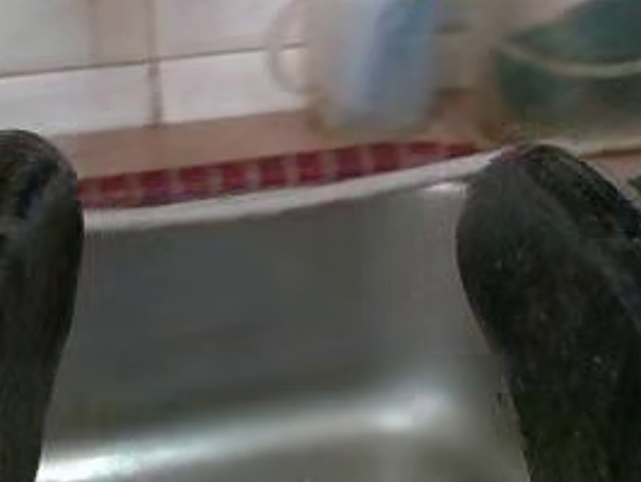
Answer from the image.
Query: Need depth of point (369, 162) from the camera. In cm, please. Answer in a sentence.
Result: The depth is 48.4 centimetres.
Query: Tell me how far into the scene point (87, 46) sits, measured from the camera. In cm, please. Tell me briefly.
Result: Looks like 49.3 centimetres.
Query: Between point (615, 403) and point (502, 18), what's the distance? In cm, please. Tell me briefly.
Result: Best guess: 39.3 centimetres.
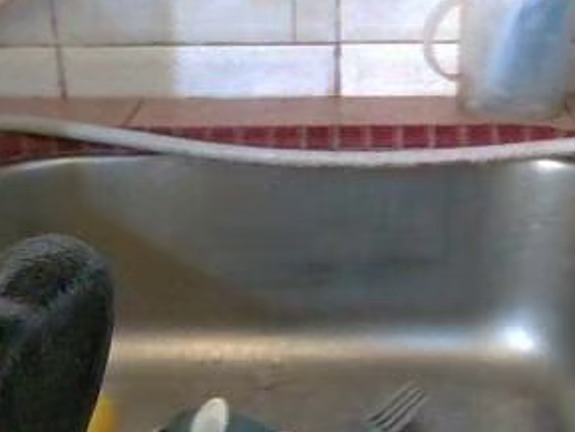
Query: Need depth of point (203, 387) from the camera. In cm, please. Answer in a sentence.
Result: The depth is 50.3 centimetres.
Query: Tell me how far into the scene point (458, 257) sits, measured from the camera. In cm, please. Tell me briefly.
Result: Looks like 49.1 centimetres.
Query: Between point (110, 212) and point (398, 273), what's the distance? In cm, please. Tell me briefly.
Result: Best guess: 18.1 centimetres.
